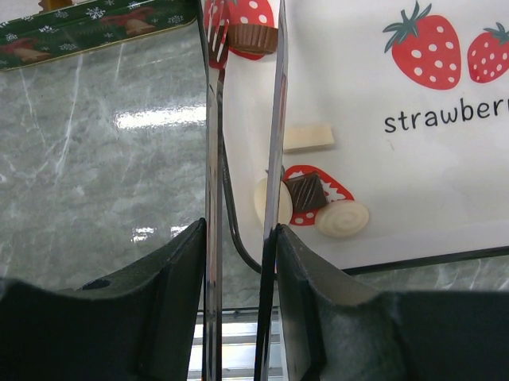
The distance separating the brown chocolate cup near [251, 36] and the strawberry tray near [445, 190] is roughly 17.9 cm.
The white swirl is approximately 2.8 cm in width.
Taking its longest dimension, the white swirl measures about 3.9 cm.
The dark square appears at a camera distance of 22.2 cm.
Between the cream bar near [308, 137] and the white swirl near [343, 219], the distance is 6.6 cm.
